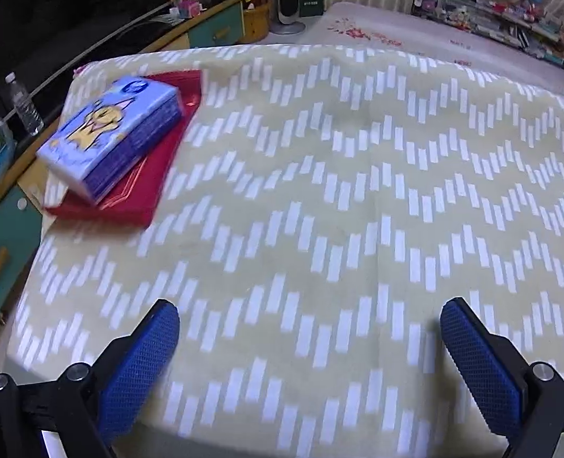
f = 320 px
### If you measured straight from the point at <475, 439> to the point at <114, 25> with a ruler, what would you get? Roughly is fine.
165 cm

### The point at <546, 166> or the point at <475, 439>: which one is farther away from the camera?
the point at <546, 166>

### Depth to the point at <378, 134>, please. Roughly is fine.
15 cm

